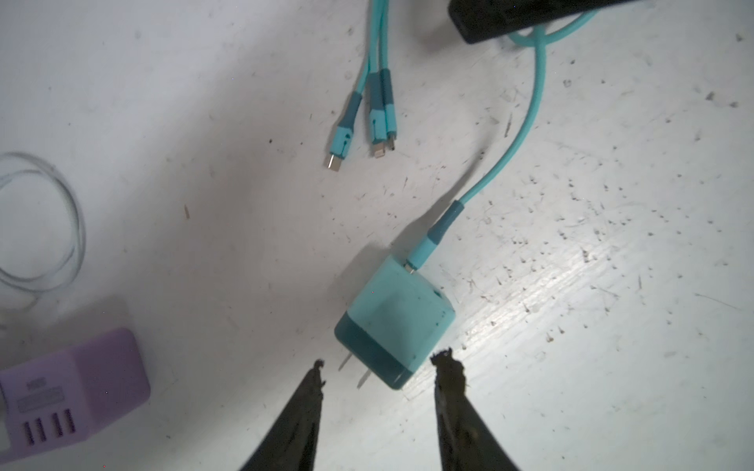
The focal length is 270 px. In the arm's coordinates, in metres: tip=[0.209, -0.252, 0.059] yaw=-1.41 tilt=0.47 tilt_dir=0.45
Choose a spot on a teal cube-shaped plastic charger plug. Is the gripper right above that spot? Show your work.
Teal cube-shaped plastic charger plug: pixel (394, 322)
Spot straight below the gripper: (381, 348)
Error right in the image ≈ 0.006 m
Error up in the image ≈ 0.011 m
Image right, in the arm's axes = (cos(yaw), sin(yaw)) = (cos(-1.41), sin(-1.41)) = (0.160, -0.987)
Image up, in the arm's axes = (-sin(yaw), cos(yaw)) = (0.987, 0.160)
Move = error right × image right + error up × image up = 0.006 × (0.160, -0.987) + 0.011 × (0.987, 0.160) = (0.012, -0.004) m
Goal = tip + move = (0.209, -0.252) + (0.012, -0.004) = (0.221, -0.256) m
Distance to move = √(0.012² + (-0.004)²) = 0.013 m
Lined up (within 0.02 m)? 0.013 < 0.02, so yes
